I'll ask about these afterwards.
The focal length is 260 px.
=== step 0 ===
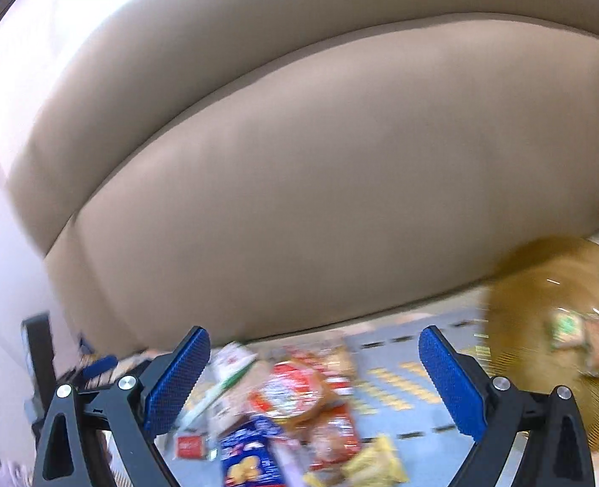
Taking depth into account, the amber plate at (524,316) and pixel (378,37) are thirty-four centimetres apart.
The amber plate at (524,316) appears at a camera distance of twenty-two centimetres.
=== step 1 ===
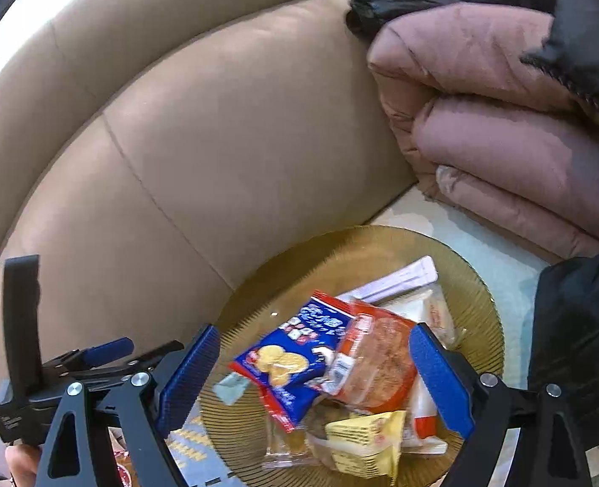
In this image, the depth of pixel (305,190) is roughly twenty-six centimetres.
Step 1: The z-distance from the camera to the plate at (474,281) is seventeen centimetres.
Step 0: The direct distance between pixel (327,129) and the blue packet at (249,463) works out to thirty-seven centimetres.
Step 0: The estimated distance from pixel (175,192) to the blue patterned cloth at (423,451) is thirty-nine centimetres.
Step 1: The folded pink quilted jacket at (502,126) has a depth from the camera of fifteen centimetres.
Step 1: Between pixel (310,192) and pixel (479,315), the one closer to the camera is pixel (479,315).
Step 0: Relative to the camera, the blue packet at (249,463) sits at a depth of twenty-two centimetres.
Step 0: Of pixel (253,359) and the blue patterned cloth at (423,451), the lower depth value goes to the blue patterned cloth at (423,451).
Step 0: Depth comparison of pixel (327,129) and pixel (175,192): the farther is pixel (175,192).
